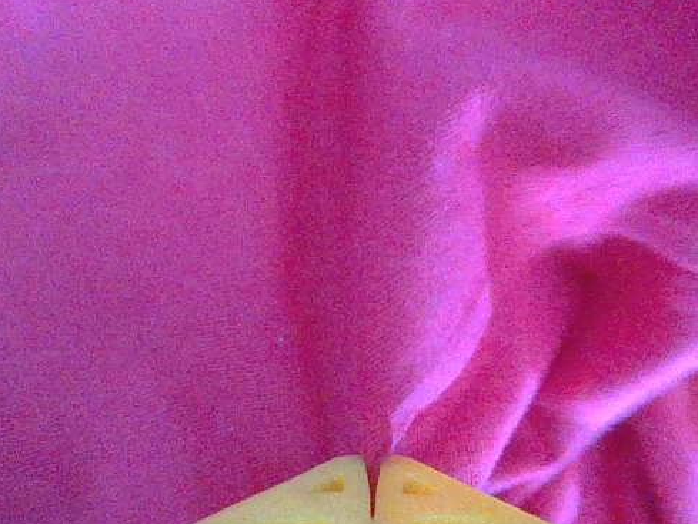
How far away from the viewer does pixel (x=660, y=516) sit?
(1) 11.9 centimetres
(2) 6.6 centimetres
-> (1) 11.9 centimetres
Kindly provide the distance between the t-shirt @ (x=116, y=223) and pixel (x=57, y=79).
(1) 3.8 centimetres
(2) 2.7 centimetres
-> (2) 2.7 centimetres
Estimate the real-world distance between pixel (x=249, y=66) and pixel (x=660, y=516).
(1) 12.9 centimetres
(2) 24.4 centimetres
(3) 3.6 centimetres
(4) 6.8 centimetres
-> (1) 12.9 centimetres
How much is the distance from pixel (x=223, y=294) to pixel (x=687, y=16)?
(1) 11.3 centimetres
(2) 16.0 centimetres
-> (1) 11.3 centimetres
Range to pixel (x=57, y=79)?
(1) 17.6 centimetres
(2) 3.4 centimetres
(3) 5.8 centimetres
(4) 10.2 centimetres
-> (4) 10.2 centimetres
